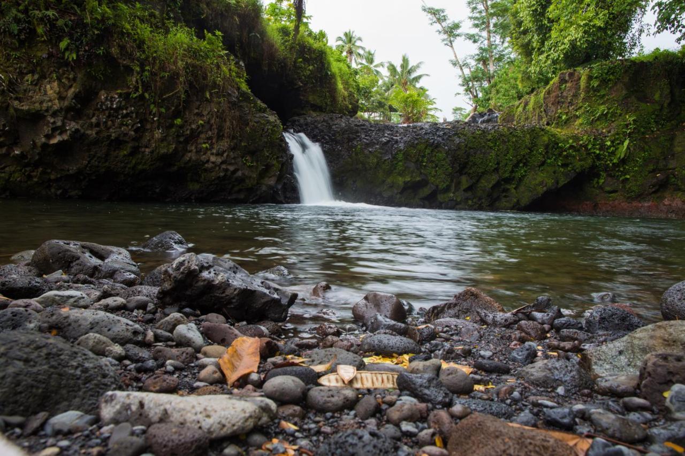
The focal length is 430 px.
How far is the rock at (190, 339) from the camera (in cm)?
227.9
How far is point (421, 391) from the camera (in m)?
1.738
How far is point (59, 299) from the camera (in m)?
2.666
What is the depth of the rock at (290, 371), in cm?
185.9
